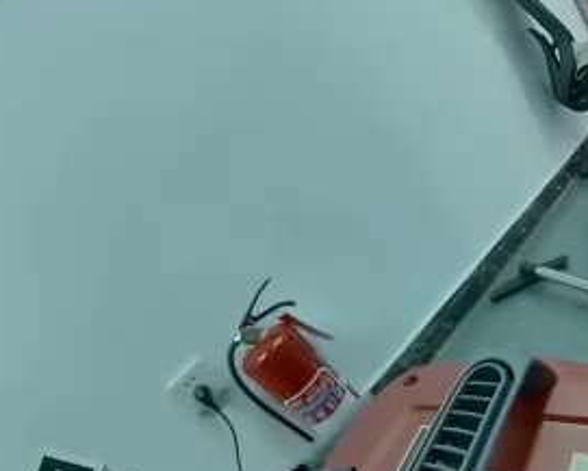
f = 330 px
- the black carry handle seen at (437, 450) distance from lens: 3.9 inches.
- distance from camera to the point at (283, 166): 30.0 inches.
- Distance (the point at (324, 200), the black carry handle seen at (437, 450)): 27.7 inches.
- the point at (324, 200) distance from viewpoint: 30.8 inches.
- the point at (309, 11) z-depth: 32.7 inches.
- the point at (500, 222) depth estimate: 37.6 inches.
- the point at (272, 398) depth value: 24.5 inches.
